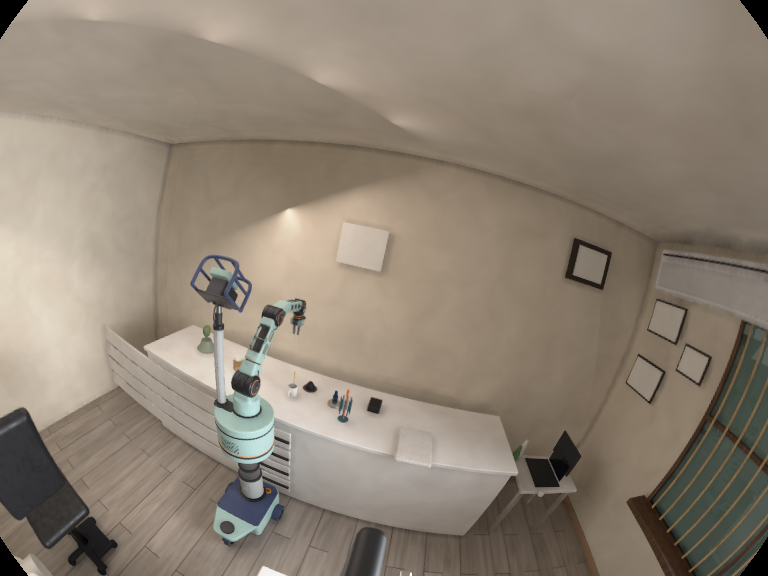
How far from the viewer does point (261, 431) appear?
1.179 m

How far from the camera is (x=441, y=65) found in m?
0.684

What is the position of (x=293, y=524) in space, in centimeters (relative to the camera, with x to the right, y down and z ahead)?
(-66.9, 174.7, 143.1)

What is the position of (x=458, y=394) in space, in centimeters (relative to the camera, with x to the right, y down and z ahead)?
(61.9, 88.4, 211.9)

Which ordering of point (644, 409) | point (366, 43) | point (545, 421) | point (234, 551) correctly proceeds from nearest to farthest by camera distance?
point (366, 43) < point (234, 551) < point (644, 409) < point (545, 421)

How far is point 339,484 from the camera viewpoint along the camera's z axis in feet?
5.099

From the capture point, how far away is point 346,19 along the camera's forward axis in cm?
50.9

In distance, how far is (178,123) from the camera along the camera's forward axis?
57.74 inches

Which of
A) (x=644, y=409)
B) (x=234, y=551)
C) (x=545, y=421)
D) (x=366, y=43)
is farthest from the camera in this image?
(x=545, y=421)

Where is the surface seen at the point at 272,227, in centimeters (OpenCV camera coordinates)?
(-91.4, -49.6, 210.1)

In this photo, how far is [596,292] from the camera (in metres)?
1.795

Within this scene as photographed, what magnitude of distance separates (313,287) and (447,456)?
1.568 metres

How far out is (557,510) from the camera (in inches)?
67.43

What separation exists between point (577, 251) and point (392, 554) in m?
2.657

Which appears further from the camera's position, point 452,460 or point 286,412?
point 286,412

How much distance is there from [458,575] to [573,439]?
1.731 m

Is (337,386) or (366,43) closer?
(366,43)

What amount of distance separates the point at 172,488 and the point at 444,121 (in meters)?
3.066

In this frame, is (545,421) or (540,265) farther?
(545,421)

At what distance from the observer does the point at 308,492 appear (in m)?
1.627

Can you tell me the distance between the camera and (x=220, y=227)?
2179 millimetres

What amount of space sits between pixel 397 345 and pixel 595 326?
5.611 ft

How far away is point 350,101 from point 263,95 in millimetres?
471
